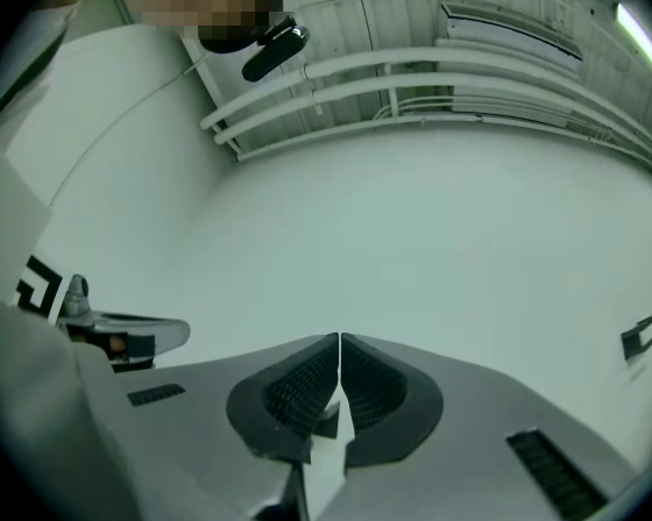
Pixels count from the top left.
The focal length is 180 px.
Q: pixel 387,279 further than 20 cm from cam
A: yes
